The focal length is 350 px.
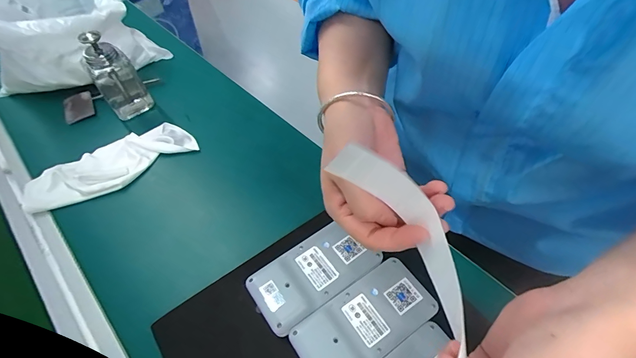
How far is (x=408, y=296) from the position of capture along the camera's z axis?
308 mm

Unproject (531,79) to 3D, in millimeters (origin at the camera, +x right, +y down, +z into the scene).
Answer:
(111, -51, 180)

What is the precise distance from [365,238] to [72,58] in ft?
1.572

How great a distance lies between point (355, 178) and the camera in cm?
23.2

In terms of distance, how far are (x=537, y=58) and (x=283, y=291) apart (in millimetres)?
254

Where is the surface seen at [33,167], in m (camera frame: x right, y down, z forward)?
(-0.484, -0.019, 0.591)

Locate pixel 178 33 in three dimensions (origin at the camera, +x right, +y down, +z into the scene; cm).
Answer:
(-50.3, -52.6, 125.7)

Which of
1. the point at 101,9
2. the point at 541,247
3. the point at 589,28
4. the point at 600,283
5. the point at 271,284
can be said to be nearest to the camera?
the point at 589,28

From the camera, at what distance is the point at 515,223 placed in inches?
16.81

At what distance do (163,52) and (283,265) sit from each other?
0.438m

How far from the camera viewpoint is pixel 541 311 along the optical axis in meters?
0.203

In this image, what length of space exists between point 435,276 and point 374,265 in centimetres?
10.5

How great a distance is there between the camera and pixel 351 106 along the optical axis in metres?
0.276

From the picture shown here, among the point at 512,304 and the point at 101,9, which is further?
the point at 101,9

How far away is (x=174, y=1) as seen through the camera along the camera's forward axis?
3.941 feet

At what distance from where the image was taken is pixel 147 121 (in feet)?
1.624

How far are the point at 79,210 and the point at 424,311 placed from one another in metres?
0.397

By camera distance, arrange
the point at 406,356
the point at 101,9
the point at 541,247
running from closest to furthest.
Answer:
1. the point at 406,356
2. the point at 541,247
3. the point at 101,9

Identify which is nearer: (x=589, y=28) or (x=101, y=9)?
(x=589, y=28)

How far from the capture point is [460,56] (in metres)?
0.197

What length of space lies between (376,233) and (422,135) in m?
0.118

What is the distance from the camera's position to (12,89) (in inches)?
20.10

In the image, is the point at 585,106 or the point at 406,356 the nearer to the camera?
the point at 585,106
